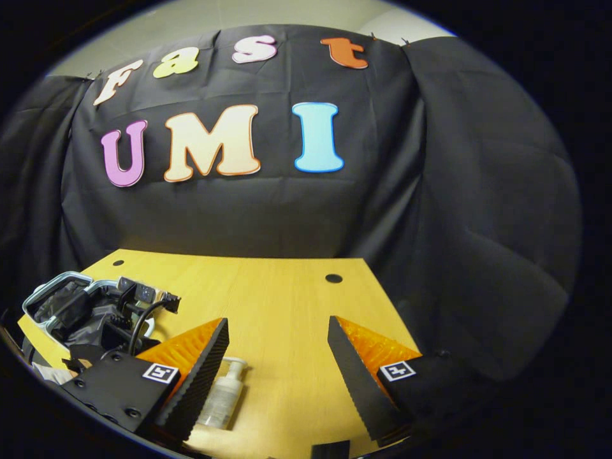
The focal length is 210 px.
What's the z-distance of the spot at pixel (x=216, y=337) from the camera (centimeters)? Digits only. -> 11
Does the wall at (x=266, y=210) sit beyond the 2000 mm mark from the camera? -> Nope
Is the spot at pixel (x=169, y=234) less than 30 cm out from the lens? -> Nope
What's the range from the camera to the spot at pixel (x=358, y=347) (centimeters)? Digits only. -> 10
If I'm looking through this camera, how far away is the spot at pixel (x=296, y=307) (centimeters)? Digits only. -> 47
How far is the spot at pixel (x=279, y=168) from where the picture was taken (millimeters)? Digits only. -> 675
